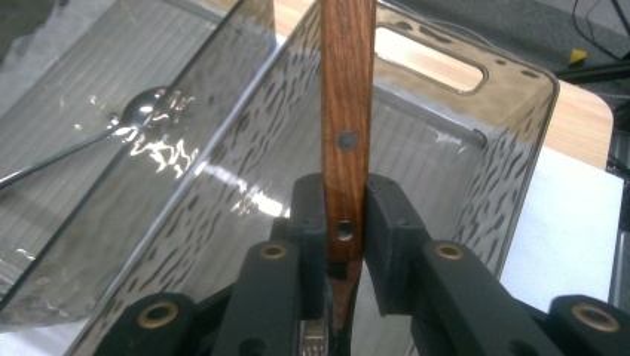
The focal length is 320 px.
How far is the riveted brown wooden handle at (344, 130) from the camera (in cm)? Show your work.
Real size ≈ 1.1 cm
Endpoints: (323, 130), (369, 130)
Size in the image = 369 - 323 = 46 px
Distance = focal length × real size / size in the image = 320 × 1.1 / 46 = 7.7 cm
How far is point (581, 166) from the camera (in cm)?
26.2
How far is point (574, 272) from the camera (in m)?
0.23
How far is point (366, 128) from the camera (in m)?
0.08
